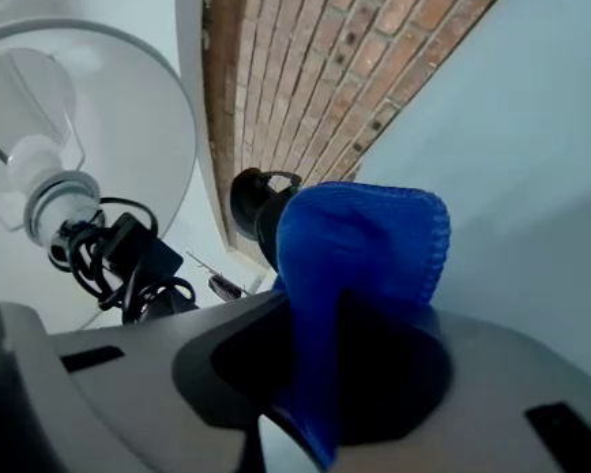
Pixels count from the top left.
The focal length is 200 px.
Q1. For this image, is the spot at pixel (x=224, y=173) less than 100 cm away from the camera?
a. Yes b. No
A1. b.

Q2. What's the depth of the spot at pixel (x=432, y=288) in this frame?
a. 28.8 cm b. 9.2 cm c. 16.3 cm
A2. b.

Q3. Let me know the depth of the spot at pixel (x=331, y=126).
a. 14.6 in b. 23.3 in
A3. b.

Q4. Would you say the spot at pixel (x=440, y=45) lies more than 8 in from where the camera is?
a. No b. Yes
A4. b.

